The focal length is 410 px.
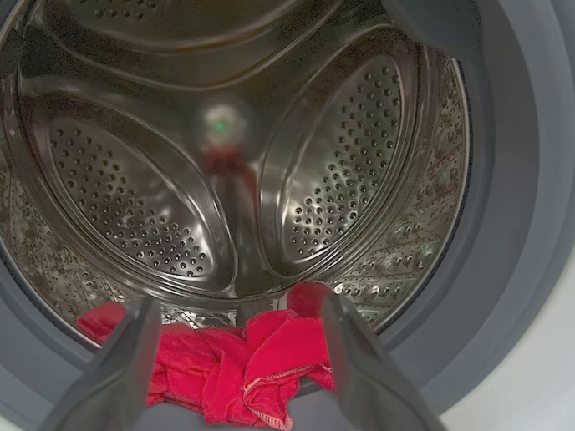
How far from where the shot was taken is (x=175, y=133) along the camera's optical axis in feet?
1.655

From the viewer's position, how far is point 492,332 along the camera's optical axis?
221 mm

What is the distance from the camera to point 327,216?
1.866 ft

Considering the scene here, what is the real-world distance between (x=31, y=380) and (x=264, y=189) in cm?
37.4

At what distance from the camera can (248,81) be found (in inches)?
19.41

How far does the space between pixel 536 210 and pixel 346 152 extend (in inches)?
13.91

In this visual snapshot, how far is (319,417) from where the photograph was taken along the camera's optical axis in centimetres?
25.6

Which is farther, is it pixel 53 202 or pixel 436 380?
pixel 53 202

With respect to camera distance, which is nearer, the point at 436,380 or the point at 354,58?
the point at 436,380

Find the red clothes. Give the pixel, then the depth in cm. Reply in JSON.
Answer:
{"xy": [223, 367], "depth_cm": 27.2}

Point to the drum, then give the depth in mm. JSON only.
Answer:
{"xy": [223, 117], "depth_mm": 506}

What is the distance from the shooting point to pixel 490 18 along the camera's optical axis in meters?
0.176

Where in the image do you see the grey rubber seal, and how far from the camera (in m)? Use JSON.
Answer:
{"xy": [507, 200], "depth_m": 0.213}

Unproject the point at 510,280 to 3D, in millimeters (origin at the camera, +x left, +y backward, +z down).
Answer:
(-109, -211, 33)

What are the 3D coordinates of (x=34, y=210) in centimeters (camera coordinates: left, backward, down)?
(30.3, -46.3, -0.7)

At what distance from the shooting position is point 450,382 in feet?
0.753

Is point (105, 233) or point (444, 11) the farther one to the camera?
point (105, 233)

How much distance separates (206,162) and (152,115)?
8.5 cm

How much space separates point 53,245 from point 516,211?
472mm

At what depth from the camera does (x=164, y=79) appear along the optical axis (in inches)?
18.98
